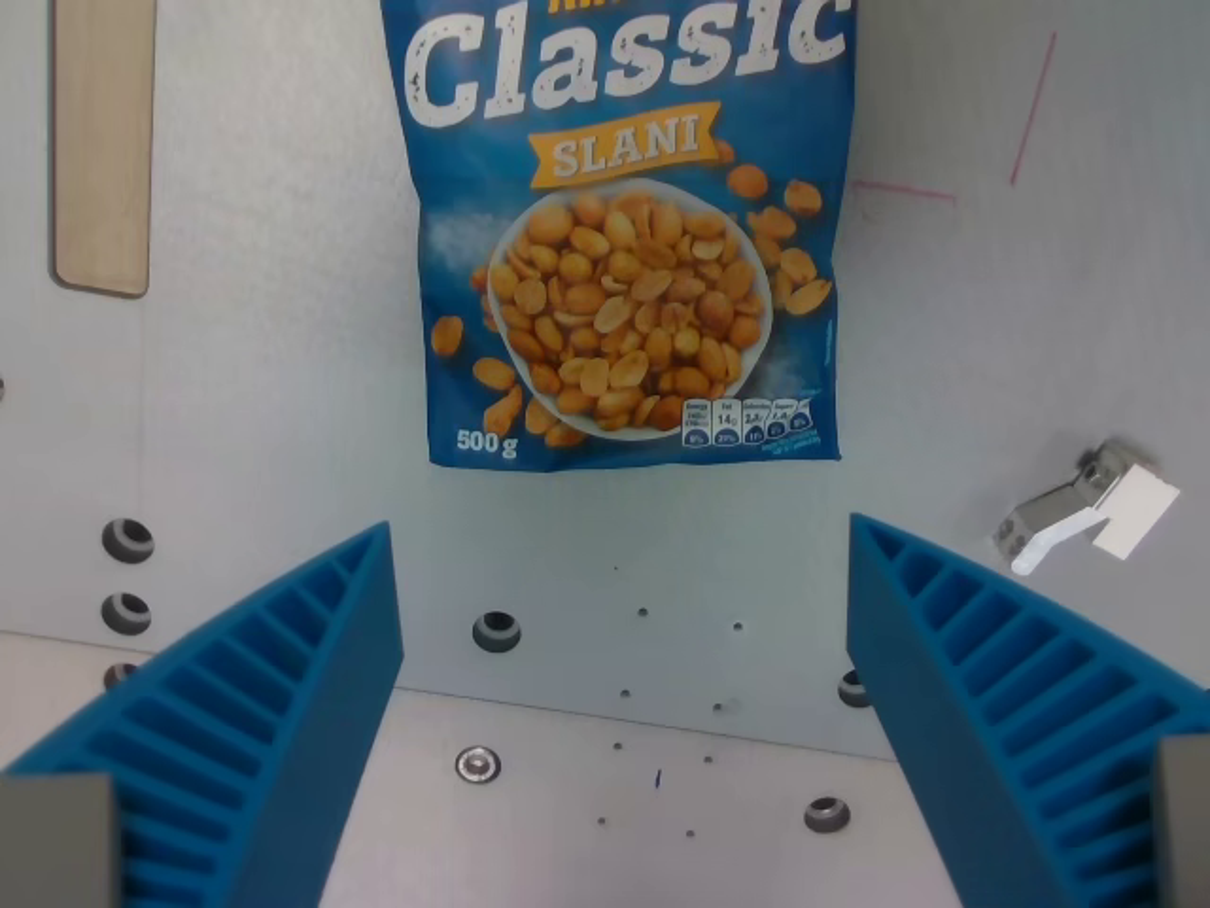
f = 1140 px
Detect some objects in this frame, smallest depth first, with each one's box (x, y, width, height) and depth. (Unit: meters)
- blue peanut bag: [382, 0, 474, 471], 0.331 m
- wooden board: [53, 0, 104, 295], 0.350 m
- silver metal clip: [994, 441, 186, 134], 0.386 m

